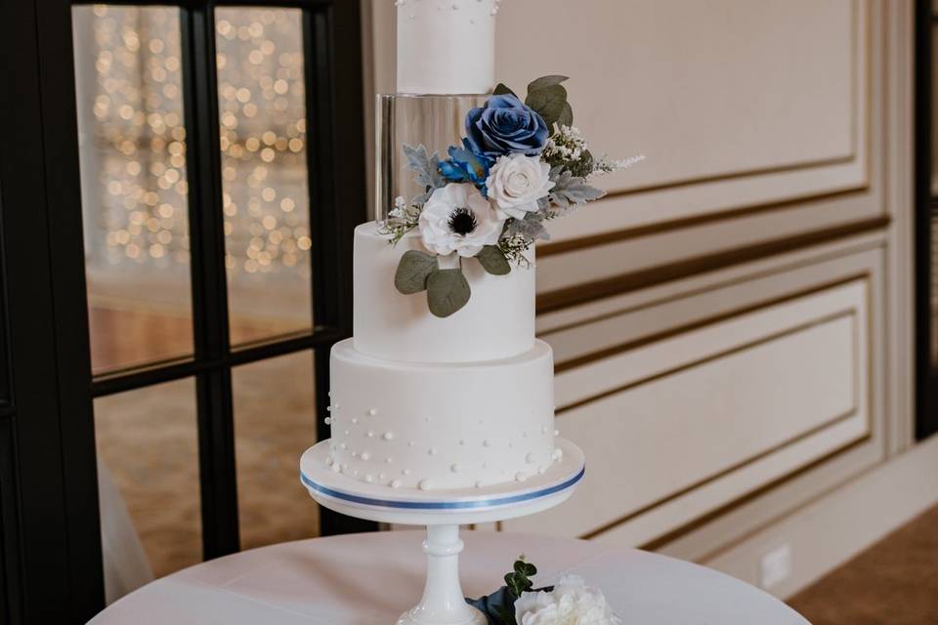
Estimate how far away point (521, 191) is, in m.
2.08
